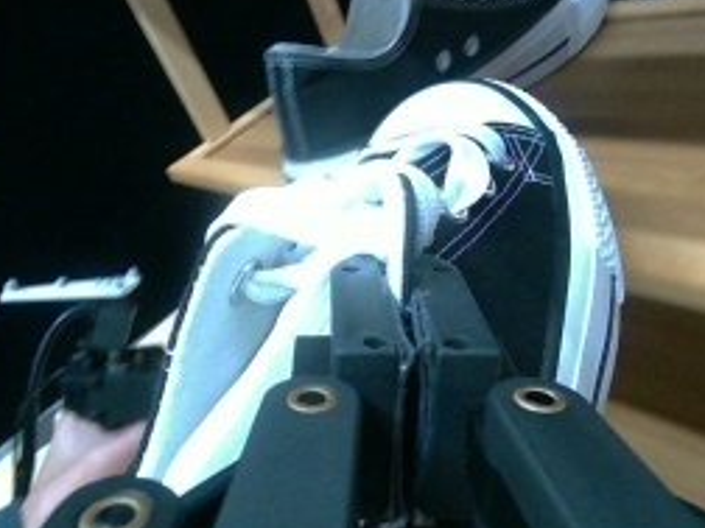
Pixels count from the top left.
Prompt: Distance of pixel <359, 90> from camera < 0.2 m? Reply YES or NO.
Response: NO.

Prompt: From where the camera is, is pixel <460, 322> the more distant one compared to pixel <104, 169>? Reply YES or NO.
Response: NO.

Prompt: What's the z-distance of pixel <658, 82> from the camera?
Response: 0.297 m.

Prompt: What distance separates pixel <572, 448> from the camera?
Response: 0.065 m.

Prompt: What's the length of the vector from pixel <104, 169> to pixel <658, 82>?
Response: 1.040 m.

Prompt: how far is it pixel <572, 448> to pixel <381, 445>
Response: 0.026 m.

